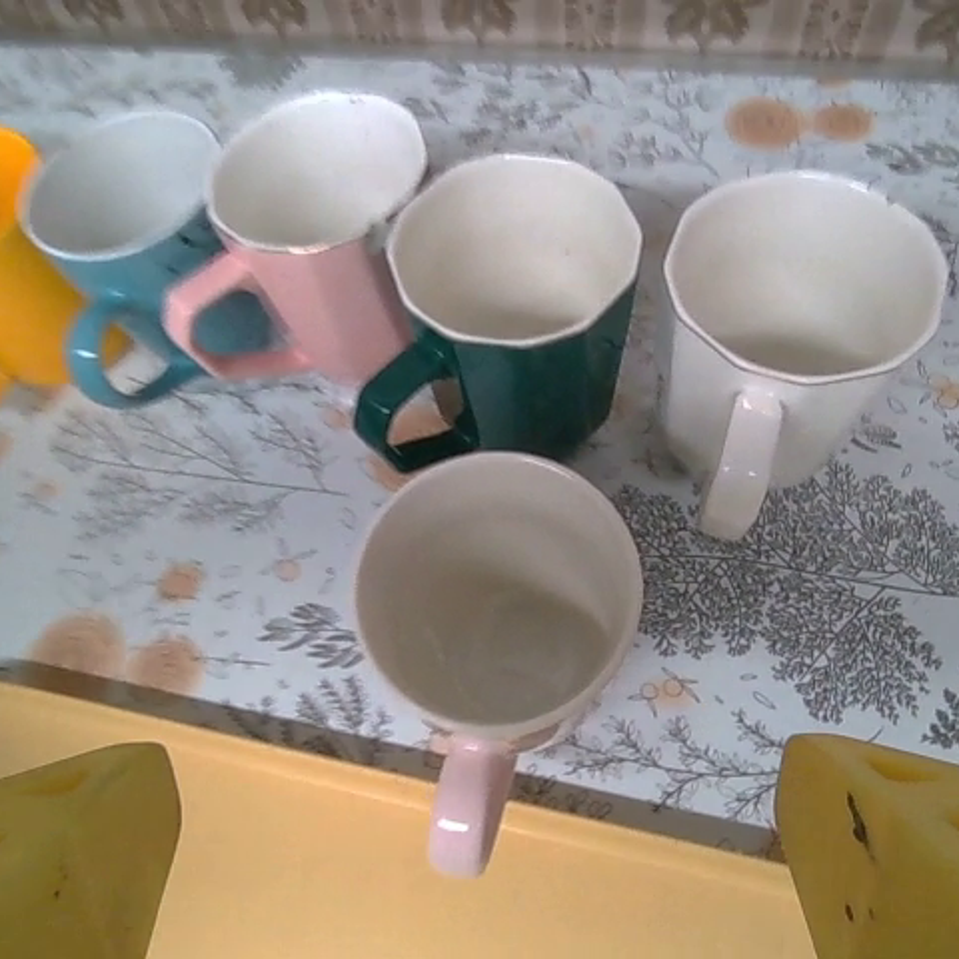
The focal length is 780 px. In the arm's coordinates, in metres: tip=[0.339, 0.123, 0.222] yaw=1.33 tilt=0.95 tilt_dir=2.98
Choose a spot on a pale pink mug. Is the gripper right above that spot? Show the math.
Pale pink mug: at (498, 600)
Where the gripper would land: (541, 861)
Gap right in the image ≈ -0.010 m
Gap up in the image ≈ 0.092 m
Image right, in the arm's axes = (cos(yaw), sin(yaw)) = (cos(1.33), sin(1.33)) = (0.238, 0.971)
Image up, in the arm's axes = (-sin(yaw), cos(yaw)) = (-0.971, 0.238)
Move = gap right × image right + gap up × image up = -0.010 × (0.238, 0.971) + 0.092 × (-0.971, 0.238) = (-0.092, 0.012) m
Target = tip + move = (0.339, 0.123) + (-0.092, 0.012) = (0.247, 0.135) m
Length of the move = √((-0.092)² + 0.012²) = 0.093 m
Lined up (within 0.02 m)? 0.093 ≥ 0.02, so no
